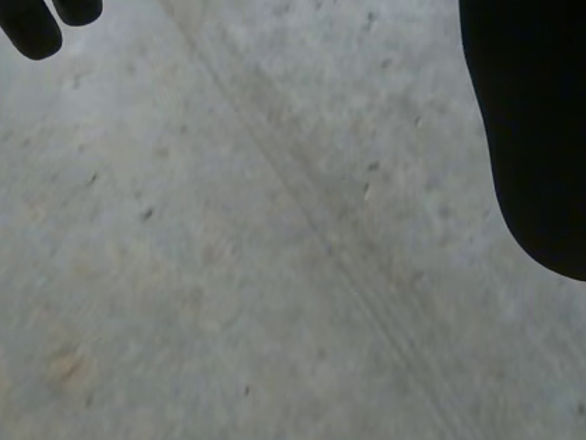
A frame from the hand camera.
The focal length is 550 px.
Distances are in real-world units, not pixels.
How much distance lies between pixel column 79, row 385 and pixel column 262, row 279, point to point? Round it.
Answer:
About 17 centimeters, straight-line.
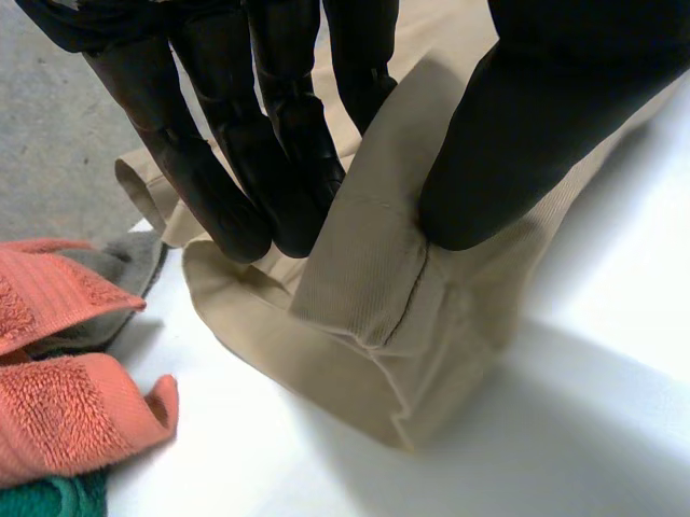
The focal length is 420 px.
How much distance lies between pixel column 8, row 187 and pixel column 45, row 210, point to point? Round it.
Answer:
About 5 centimeters, straight-line.
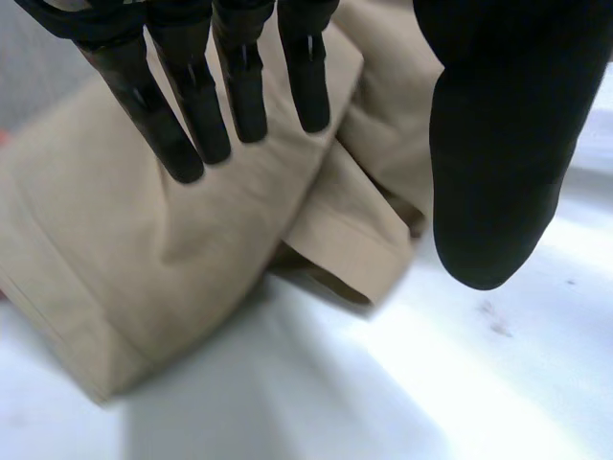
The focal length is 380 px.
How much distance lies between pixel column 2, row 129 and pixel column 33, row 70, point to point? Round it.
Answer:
About 11 centimeters, straight-line.
